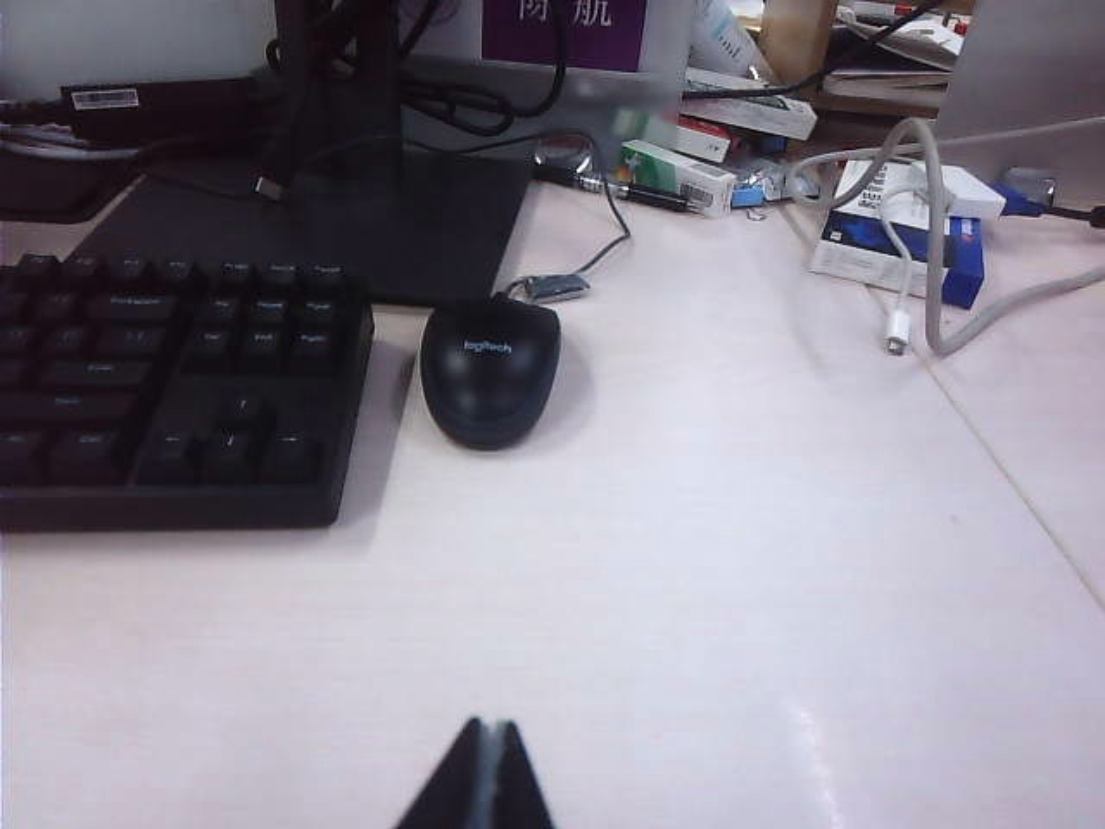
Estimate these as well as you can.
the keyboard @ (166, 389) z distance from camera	29.9cm
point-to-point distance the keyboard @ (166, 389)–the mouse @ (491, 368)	12.4cm
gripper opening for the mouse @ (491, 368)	6.0cm
